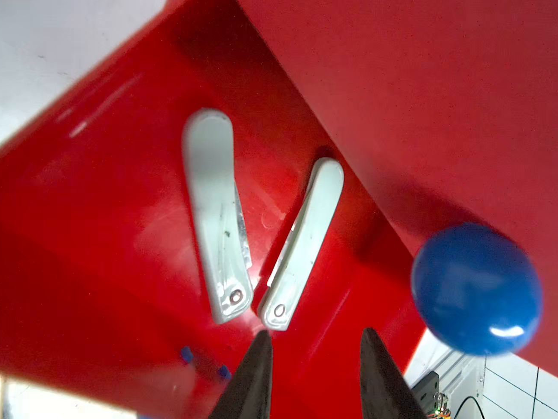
The blue knob at column 475, row 281 closer than 3.4 cm to the fingertips? Return JSON.

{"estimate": false}

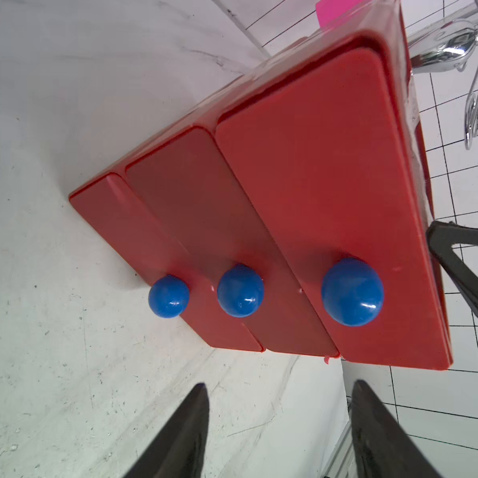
The blue knob at column 353, row 287 closer than 8.1 cm to the fingertips? Return JSON.

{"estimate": true}

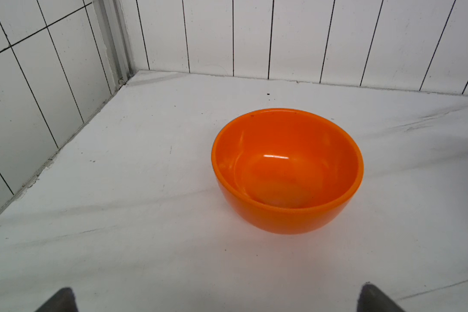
The orange bowl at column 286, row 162 closer than 30 cm to the fingertips? Return JSON.

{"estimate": true}

